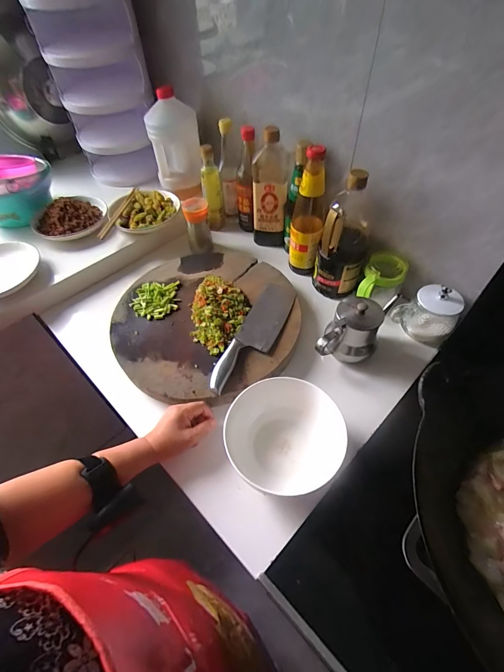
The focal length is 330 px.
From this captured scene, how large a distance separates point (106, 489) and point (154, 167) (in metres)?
0.936

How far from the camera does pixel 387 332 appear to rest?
2.264ft

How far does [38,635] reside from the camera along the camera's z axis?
0.207 m

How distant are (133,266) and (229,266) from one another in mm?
254

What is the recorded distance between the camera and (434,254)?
639 millimetres

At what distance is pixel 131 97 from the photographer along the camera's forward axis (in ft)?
2.875

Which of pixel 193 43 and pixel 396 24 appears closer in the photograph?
pixel 396 24

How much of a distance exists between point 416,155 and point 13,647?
742mm

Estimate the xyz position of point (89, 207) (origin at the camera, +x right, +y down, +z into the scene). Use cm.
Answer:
(-42.0, -33.4, 85.9)

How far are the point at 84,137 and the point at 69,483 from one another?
38.70 inches

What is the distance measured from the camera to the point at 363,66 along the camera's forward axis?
0.543m

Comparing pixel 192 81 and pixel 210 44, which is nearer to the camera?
pixel 192 81

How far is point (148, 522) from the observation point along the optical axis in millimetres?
1264

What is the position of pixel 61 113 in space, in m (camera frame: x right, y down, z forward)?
(-0.560, -0.655, 0.975)

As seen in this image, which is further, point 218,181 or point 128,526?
point 128,526

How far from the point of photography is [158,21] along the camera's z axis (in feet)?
2.344

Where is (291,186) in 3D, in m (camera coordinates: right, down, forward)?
(0.087, -0.330, 0.732)

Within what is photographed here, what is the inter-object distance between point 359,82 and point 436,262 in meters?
0.347

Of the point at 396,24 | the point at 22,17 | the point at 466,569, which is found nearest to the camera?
the point at 466,569

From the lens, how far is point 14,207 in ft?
2.645

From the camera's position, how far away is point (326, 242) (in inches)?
26.33

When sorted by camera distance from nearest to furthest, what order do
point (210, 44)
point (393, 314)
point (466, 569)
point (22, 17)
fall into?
point (466, 569)
point (393, 314)
point (22, 17)
point (210, 44)

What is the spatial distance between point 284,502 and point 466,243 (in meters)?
0.542
